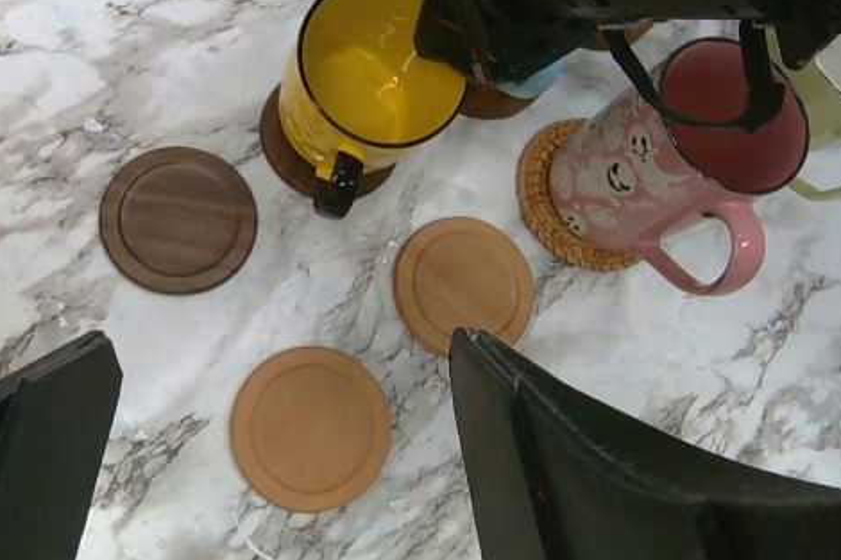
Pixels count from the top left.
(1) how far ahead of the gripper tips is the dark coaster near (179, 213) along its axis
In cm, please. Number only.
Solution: 20.0
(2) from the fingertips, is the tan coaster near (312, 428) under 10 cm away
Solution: no
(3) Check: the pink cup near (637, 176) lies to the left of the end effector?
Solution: no
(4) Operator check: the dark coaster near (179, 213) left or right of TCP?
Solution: left
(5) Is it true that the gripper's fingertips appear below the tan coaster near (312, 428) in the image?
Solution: no
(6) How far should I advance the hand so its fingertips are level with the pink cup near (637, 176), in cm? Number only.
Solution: 18.8
